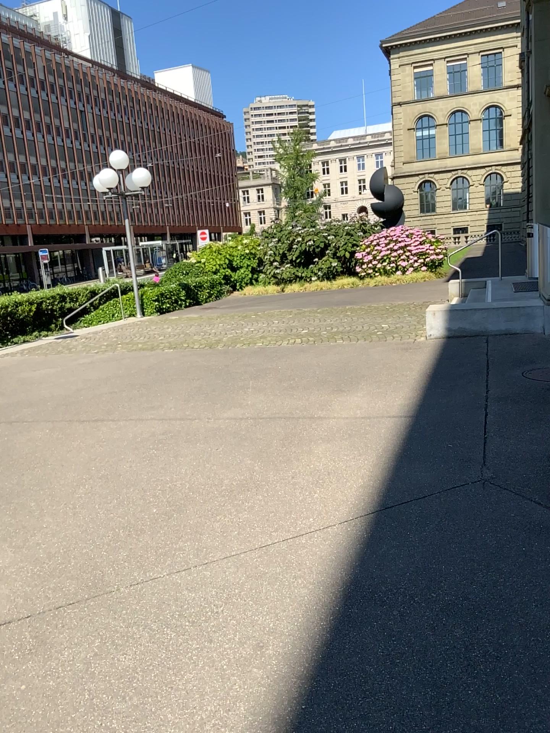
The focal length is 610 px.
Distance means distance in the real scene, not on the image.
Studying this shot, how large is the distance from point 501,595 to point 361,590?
22.9 inches

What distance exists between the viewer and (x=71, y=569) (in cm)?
305

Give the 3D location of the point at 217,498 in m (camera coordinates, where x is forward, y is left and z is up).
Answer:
(3.80, 0.35, -0.87)

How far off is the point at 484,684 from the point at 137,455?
10.7 feet

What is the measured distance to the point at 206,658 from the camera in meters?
2.34

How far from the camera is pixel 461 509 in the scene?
10.9 feet

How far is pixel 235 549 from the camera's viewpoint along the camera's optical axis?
3.13 meters

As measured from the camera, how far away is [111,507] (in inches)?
149

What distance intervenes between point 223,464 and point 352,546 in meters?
1.56

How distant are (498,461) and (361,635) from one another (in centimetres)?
197

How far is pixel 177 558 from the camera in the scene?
308cm

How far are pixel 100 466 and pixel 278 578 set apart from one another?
219 cm

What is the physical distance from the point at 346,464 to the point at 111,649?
7.01 feet

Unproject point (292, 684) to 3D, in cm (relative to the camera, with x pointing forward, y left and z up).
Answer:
(216, -7, -115)

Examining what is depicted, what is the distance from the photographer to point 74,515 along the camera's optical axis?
146 inches

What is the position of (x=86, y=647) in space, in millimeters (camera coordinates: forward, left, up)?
(2465, 757, -1164)

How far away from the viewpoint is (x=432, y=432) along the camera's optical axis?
15.2 feet

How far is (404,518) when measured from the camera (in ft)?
10.8
